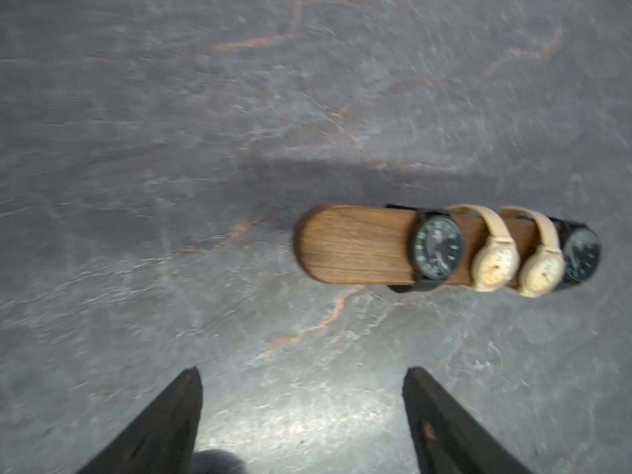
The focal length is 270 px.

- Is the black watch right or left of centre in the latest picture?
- Right
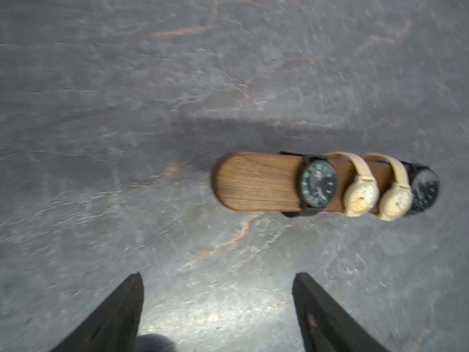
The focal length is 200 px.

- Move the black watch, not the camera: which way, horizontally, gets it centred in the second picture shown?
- Left
